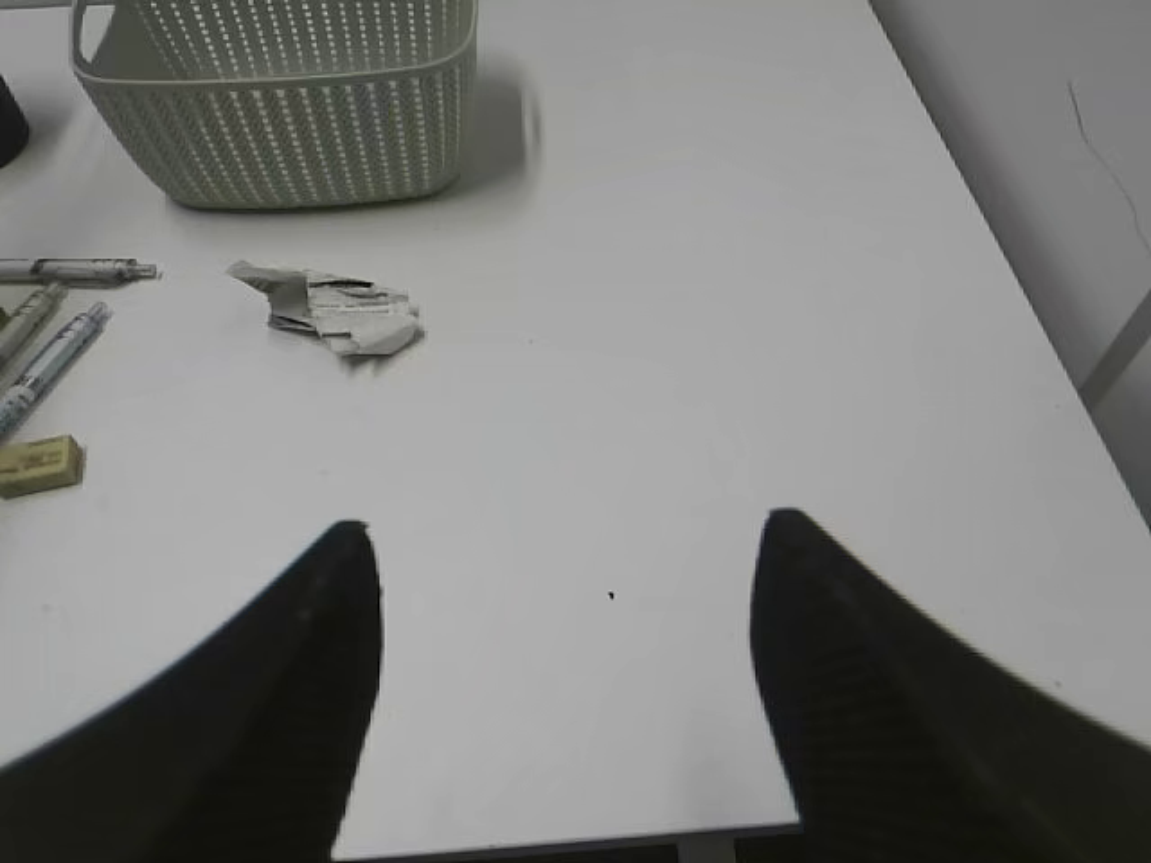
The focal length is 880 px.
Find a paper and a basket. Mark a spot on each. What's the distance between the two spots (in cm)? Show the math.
Paper: at (365, 319), depth ~ 44.7 cm
Basket: at (245, 103), depth ~ 43.9 cm
Offset in the image plane ~ 12.0 cm
Depth offset = 44.7 - 43.9 = 0.8 cm
Straight-line distance = sqrt(offset in the image plane**2 + depth offset**2) = sqrt(12.0**2 + 0.8**2) = 12.0 cm
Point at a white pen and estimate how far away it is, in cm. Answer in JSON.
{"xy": [45, 297], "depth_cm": 45.7}
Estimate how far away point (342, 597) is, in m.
0.101
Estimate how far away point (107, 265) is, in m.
0.469
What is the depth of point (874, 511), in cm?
38.1
